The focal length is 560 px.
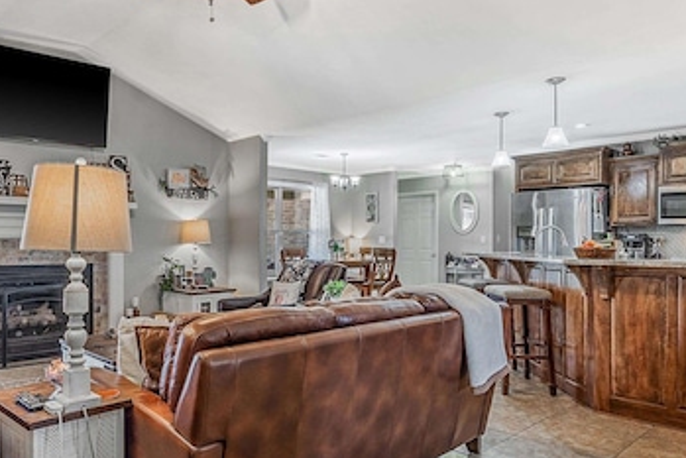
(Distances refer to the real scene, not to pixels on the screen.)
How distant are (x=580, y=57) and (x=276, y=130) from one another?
3.11 m

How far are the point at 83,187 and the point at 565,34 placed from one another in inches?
130

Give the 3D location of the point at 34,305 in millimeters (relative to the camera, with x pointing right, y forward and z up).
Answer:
(-2966, 4908, -735)

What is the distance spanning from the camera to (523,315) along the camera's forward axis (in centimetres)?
484

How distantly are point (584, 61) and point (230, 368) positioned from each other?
3.72 meters

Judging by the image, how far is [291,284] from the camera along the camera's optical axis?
217 inches

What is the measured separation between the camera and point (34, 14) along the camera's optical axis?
13.5 ft

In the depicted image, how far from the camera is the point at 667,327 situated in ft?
12.4

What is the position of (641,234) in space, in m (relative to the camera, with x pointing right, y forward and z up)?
(3.33, 6.99, -0.08)

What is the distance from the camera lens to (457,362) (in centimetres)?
268

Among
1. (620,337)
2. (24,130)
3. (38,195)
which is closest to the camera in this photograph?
(38,195)

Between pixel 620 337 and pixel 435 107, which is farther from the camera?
pixel 435 107

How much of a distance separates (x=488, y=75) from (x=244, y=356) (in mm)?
3603

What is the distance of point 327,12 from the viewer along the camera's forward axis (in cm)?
387

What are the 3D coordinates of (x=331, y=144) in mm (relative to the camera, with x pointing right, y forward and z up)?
(-203, 7163, 1068)

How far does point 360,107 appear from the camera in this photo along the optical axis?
5.45 m

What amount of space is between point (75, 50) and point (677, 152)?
20.6ft

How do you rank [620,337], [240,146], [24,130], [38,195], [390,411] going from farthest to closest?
[240,146]
[24,130]
[620,337]
[390,411]
[38,195]

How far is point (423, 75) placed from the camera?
4.67m

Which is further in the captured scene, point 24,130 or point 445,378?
point 24,130

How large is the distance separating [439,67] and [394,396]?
295cm

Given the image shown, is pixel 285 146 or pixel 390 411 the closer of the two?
pixel 390 411

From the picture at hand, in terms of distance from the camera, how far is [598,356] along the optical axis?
399 centimetres
